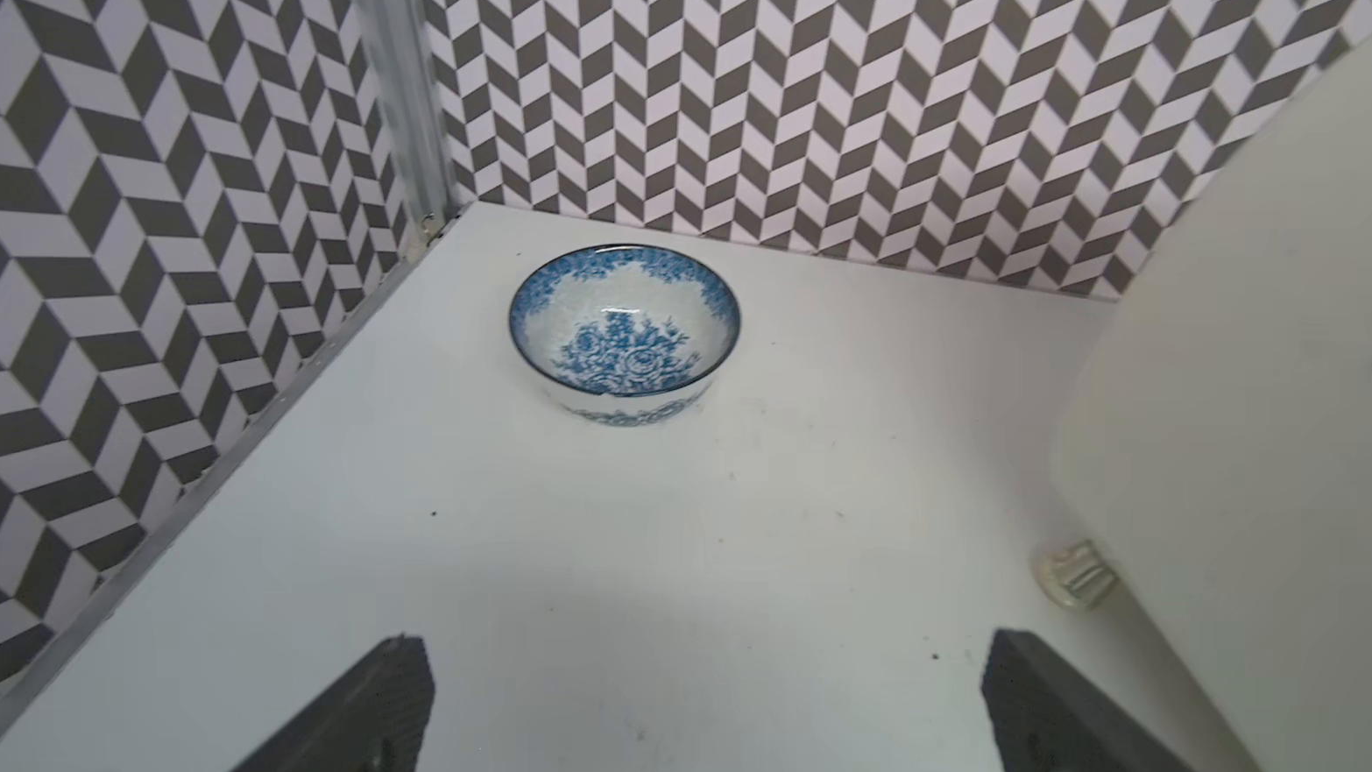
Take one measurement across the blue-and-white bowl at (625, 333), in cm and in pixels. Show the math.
Actual size: about 10.0 cm
Edges: (566, 387), (684, 254)
Size in pixels = sqrt((684 - 566)^2 + (387 - 254)^2) = 178 px
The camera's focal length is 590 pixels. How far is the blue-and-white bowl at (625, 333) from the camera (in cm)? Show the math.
Distance = focal length * actual size / size in pixels = 590 * 10.0 / 178 = 33.1 cm
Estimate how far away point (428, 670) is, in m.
0.092
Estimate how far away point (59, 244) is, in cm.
25.0
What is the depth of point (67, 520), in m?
0.265
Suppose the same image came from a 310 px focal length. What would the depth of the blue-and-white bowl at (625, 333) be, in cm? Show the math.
Distance = focal length * actual size / size in pixels = 310 * 10.0 / 178 = 17.4 cm
